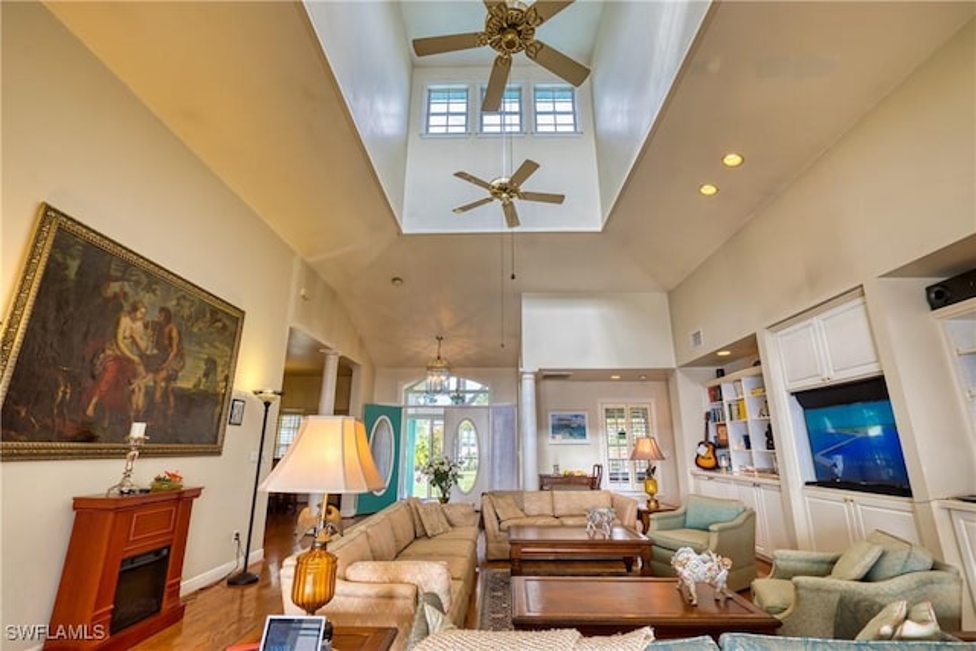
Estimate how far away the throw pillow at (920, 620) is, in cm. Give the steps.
Opposite edges: (893, 634), (942, 634)
Physical span: about 14.9 cm
Span in pixels = 942 - 893 = 49 px
Focal length: about 440 px
Distance from the camera = focal length * physical span / span in pixels = 440 * 14.9 / 49 = 133.8 cm
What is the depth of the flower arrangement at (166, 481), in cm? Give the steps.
Opposite edges: (150, 484), (183, 482)
Physical span: about 24.7 cm
Span in pixels = sqrt((183 - 150)^2 + (484 - 482)^2) = 33 px
Distance from the camera = focal length * physical span / span in pixels = 440 * 24.7 / 33 = 329.3 cm
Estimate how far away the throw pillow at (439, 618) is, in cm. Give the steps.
Opposite edges: (425, 603), (431, 635)
Physical span: about 10.2 cm
Span in pixels = sqrt((431 - 425)^2 + (635 - 603)^2) = 33 px
Distance from the camera = focal length * physical span / span in pixels = 440 * 10.2 / 33 = 136.0 cm
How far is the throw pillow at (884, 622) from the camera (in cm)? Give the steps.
Opposite edges: (861, 640), (905, 600)
Physical span: about 19.8 cm
Span in pixels = sqrt((905 - 861)^2 + (640 - 600)^2) = 59 px
Distance from the camera = focal length * physical span / span in pixels = 440 * 19.8 / 59 = 147.7 cm
